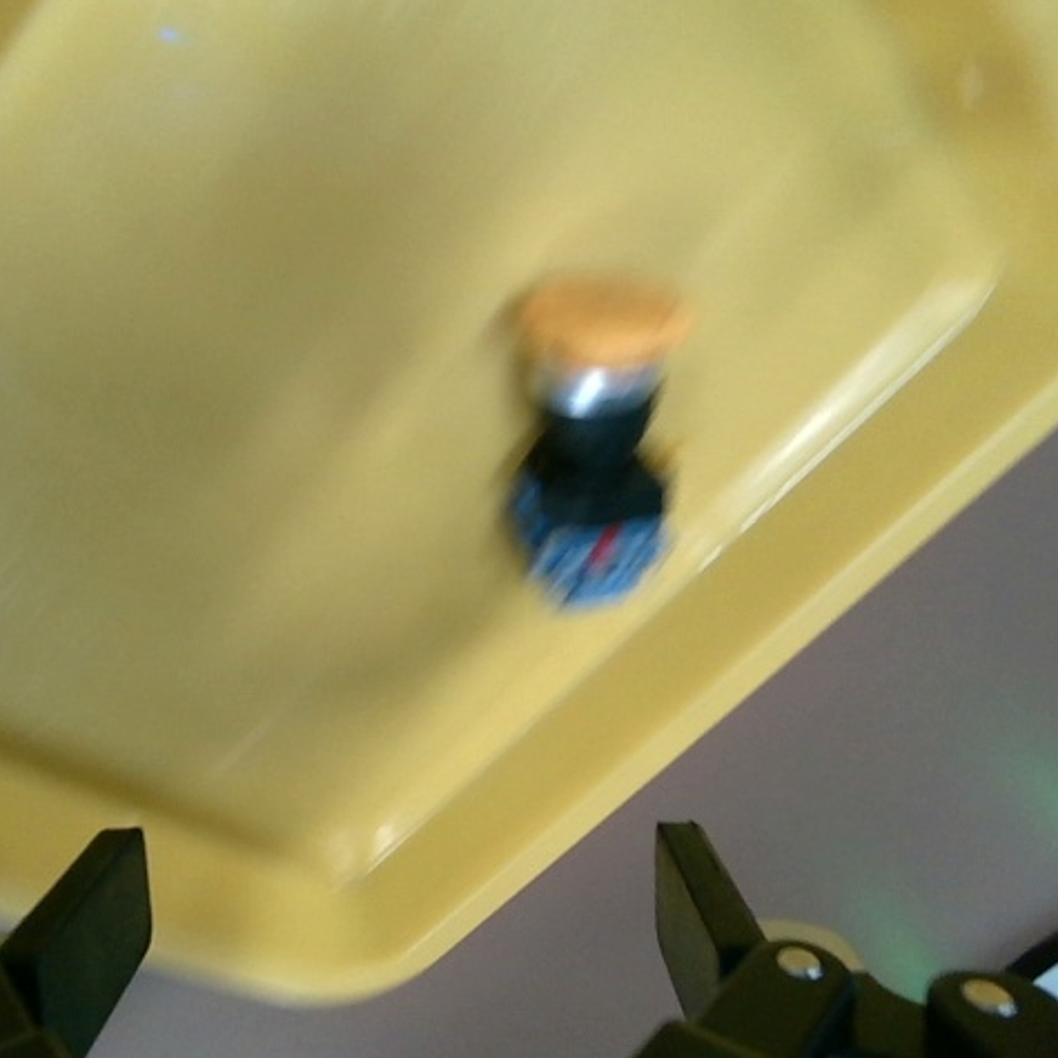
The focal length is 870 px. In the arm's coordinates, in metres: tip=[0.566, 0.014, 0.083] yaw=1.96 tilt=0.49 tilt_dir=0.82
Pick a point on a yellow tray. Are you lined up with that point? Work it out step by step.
Yellow tray: at (76, 660)
Going straight down, the gripper lands at: (348, 584)
Error right in the image ≈ -0.073 m
Error up in the image ≈ -0.012 m
Image right, in the arm's axes = (cos(yaw), sin(yaw)) = (cos(1.96), sin(1.96)) = (-0.379, 0.925)
Image up, in the arm's axes = (-sin(yaw), cos(yaw)) = (-0.925, -0.379)
Move = error right * image right + error up * image up = -0.073 * (-0.379, 0.925) + (-0.012) * (-0.925, -0.379) = (0.039, -0.063) m
Target = tip + move = (0.566, 0.014) + (0.039, -0.063) = (0.605, -0.049) m
Distance to move = sqrt(0.039^2 + (-0.063)^2) = 0.074 m
Lined up (within 0.02 m)? 0.074 >= 0.02, so no
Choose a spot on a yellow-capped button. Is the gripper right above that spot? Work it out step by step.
Yellow-capped button: at (595, 446)
Going straight down, the gripper lands at: (348, 584)
Error right in the image ≈ 0.057 m
Error up in the image ≈ 0.048 m
Image right, in the arm's axes = (cos(yaw), sin(yaw)) = (cos(1.96), sin(1.96)) = (-0.379, 0.925)
Image up, in the arm's axes = (-sin(yaw), cos(yaw)) = (-0.925, -0.379)
Move = error right * image right + error up * image up = 0.057 * (-0.379, 0.925) + 0.048 * (-0.925, -0.379) = (-0.066, 0.035) m
Target = tip + move = (0.566, 0.014) + (-0.066, 0.035) = (0.500, 0.049) m
Distance to move = sqrt((-0.066)^2 + 0.035^2) = 0.075 m
Lined up (within 0.02 m)? 0.075 >= 0.02, so no
